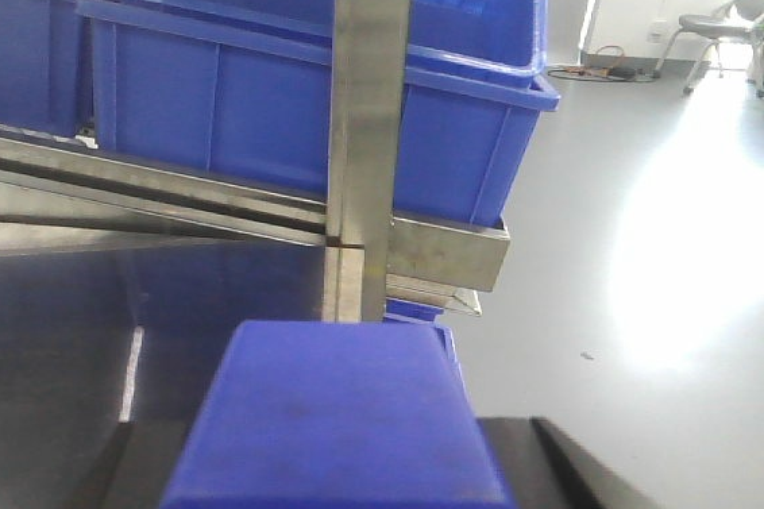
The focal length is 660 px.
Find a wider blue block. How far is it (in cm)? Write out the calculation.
Position in the image: (336, 497)
Edges: (173, 475), (498, 475)
Size in pixels = 498 − 173 = 325 px
Real size ≈ 3.7 cm
Depth = focal length × real size ÷ size in pixels = 660 × 3.7 ÷ 325 = 7.5 cm
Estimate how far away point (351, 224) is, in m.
0.646
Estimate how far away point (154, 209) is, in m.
0.682
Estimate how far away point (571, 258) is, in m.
2.235
